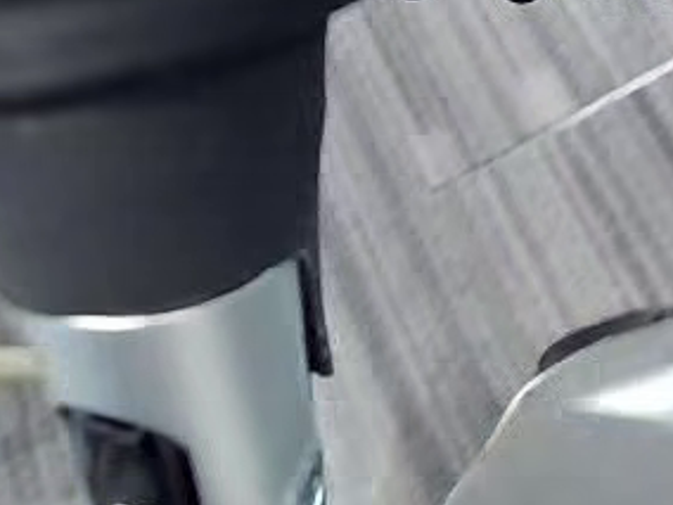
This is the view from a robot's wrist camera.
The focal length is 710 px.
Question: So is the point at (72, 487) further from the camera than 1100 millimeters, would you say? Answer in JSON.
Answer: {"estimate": false}

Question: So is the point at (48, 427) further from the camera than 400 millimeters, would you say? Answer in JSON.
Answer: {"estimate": true}

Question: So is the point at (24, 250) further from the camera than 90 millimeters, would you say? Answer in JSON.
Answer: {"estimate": false}

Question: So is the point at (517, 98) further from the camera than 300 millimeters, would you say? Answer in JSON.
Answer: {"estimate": true}

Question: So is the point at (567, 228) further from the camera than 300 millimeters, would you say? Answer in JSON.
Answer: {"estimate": true}

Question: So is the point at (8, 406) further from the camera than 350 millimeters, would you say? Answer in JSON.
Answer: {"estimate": true}

